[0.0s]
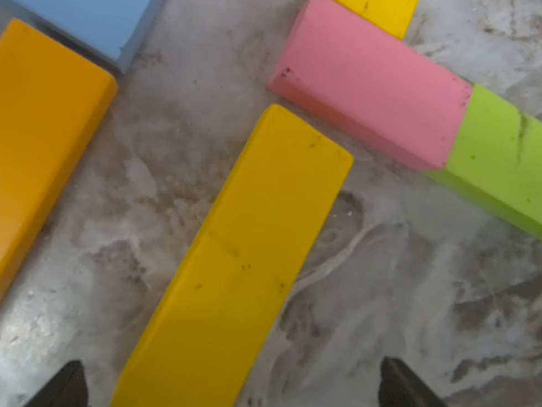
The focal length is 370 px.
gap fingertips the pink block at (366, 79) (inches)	3
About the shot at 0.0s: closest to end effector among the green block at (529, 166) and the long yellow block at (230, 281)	long yellow block
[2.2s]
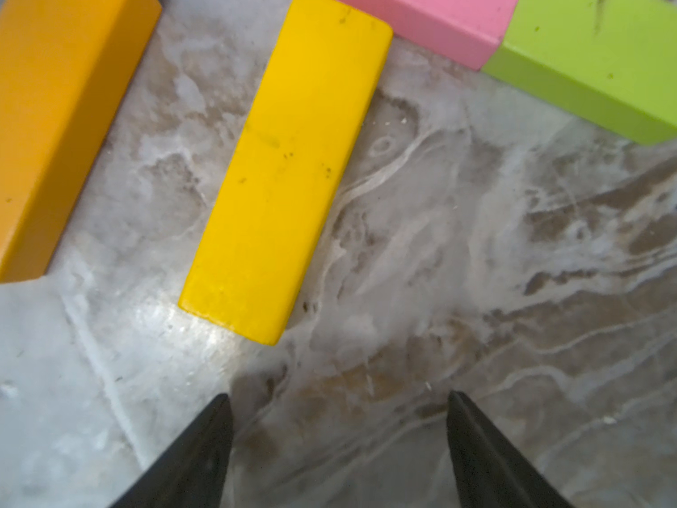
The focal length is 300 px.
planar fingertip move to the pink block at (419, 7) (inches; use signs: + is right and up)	1, 4
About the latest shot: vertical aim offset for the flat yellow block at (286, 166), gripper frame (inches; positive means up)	3
